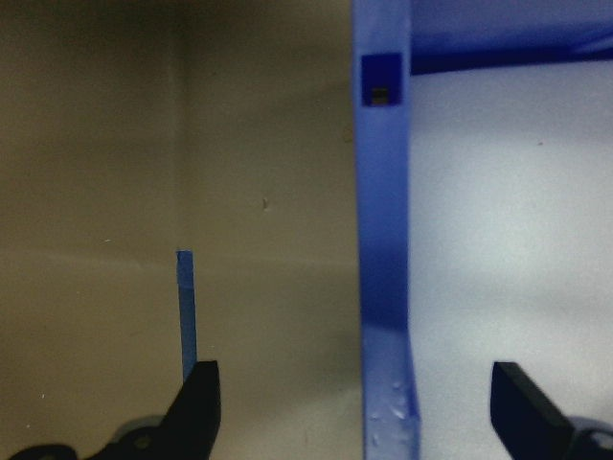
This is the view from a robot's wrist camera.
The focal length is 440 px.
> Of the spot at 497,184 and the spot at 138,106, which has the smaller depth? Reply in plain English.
The closer one is the spot at 497,184.
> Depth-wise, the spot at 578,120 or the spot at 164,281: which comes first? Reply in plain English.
The nearer one is the spot at 578,120.
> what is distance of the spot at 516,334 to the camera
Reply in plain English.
21.8 centimeters, roughly.
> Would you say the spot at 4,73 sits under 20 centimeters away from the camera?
No.
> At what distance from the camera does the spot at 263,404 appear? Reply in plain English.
Looks like 26.9 centimeters.
